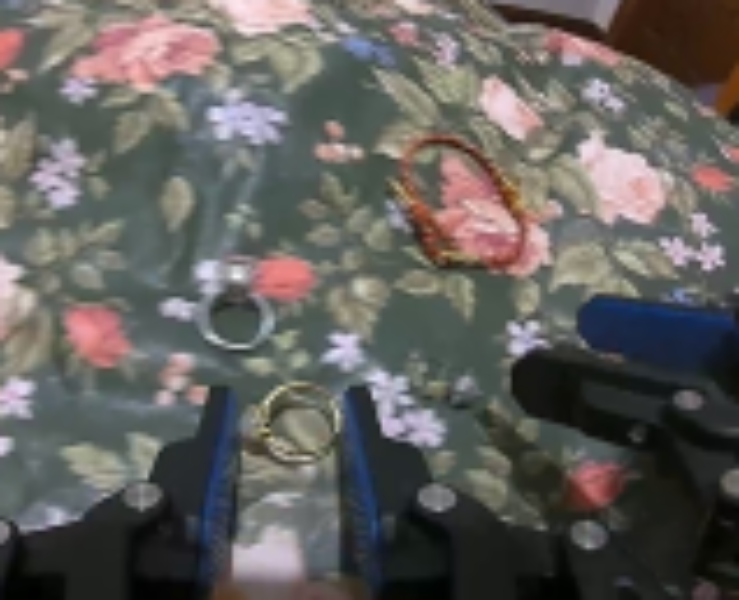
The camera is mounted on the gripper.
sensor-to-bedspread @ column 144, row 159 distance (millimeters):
160
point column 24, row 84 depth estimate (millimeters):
158
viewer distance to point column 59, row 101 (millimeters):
157
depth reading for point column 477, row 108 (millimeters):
219
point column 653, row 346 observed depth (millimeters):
134
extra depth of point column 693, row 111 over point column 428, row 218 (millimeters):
59
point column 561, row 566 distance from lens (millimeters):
68
